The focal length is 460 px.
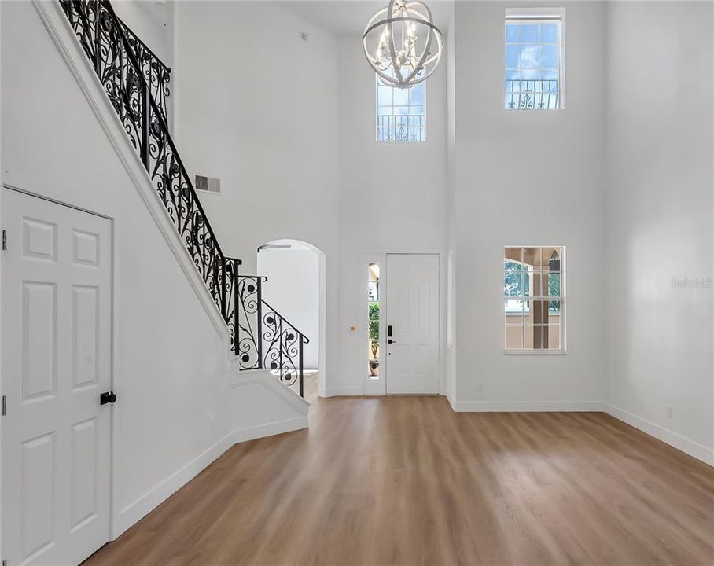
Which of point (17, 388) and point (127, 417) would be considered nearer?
point (17, 388)

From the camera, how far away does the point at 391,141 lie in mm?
7930

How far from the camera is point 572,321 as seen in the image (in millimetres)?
6617

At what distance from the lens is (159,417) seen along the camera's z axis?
3570 millimetres

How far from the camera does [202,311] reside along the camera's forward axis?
436 centimetres

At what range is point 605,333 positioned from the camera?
21.6 feet

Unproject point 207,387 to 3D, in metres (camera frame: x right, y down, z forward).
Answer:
(-1.45, 1.01, 4.41)

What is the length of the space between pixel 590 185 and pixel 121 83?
6106mm

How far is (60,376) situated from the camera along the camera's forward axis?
8.50ft

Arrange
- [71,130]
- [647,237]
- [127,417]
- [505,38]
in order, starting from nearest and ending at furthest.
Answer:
[71,130]
[127,417]
[647,237]
[505,38]

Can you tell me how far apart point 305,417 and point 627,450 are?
3.67 meters

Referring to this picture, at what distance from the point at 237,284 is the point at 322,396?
3414mm

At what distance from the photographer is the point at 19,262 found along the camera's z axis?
7.61 feet

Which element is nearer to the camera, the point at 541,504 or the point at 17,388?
the point at 17,388

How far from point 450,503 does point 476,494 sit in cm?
29

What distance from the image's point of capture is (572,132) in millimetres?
6688

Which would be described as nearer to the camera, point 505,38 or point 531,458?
point 531,458

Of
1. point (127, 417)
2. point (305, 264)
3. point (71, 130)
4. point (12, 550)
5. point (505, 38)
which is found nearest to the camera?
point (12, 550)

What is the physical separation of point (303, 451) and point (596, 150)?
5810 millimetres

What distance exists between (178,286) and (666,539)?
160 inches

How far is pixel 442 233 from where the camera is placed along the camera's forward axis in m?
7.81

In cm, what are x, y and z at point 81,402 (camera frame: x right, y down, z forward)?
(-167, 72, 276)

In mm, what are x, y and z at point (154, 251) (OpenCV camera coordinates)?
(-1577, -242, 3551)
